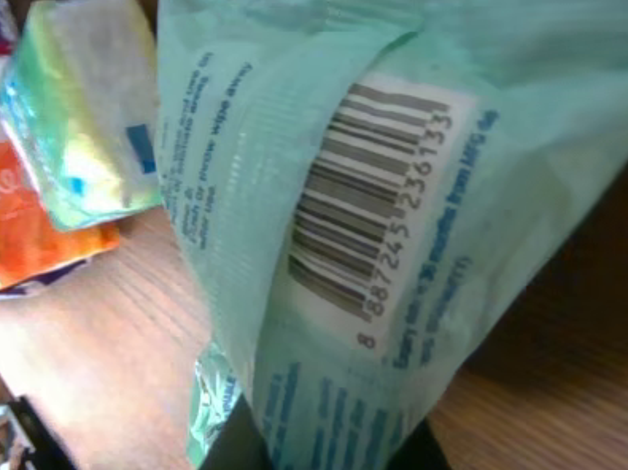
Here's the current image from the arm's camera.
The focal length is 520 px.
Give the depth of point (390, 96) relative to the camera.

6.1cm

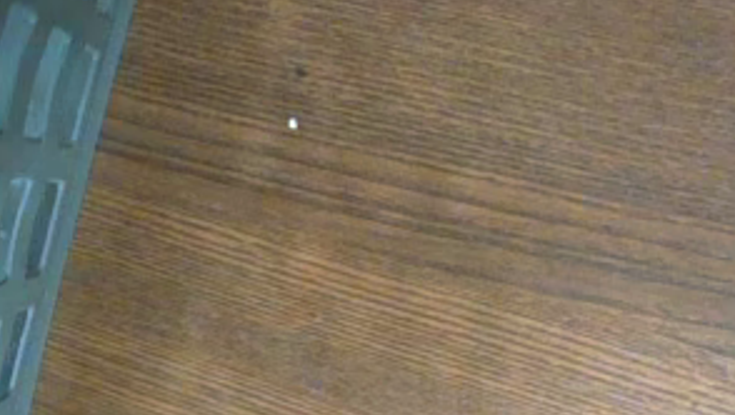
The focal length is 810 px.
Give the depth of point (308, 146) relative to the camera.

26.2cm

